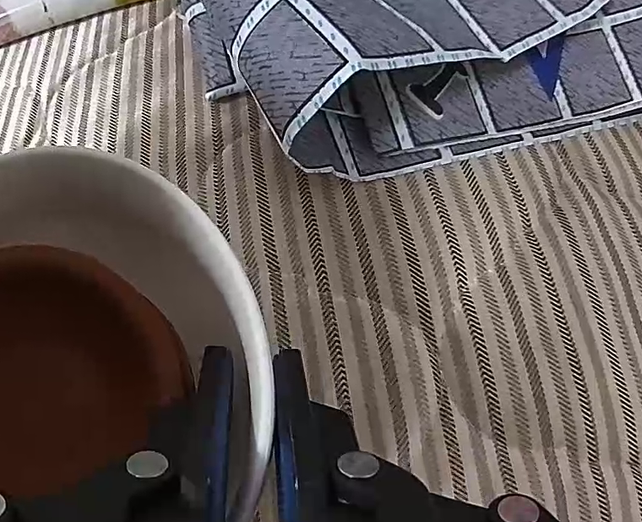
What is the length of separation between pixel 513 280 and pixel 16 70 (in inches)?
10.61

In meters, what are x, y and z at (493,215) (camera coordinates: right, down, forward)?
(0.065, -0.016, 0.186)

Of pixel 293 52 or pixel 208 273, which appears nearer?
pixel 208 273

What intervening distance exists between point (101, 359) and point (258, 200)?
96 millimetres

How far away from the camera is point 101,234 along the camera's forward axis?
12.6cm

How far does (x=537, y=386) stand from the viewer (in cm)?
15.9

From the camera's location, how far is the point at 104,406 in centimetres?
11.3

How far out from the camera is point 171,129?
21.2cm

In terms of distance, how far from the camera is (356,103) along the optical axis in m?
0.193

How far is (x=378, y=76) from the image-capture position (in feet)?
0.634

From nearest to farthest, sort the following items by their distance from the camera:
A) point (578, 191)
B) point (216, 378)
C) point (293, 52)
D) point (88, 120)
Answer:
1. point (216, 378)
2. point (293, 52)
3. point (578, 191)
4. point (88, 120)

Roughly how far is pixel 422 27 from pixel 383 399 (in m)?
0.128

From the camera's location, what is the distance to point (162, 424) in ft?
0.290

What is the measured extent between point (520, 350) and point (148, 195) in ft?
0.415

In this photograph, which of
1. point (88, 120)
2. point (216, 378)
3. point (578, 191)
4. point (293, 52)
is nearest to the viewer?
point (216, 378)

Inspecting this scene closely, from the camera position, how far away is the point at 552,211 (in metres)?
0.189

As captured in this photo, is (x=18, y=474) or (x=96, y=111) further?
(x=96, y=111)

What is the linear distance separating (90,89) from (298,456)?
0.216 metres

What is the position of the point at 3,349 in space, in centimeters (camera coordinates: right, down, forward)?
(-7.7, 2.3, 10.9)

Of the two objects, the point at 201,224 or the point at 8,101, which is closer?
the point at 201,224

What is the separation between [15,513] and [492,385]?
14.0cm

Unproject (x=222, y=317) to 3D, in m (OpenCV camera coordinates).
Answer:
(-0.021, 0.012, 0.112)

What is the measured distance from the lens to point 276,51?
155 mm
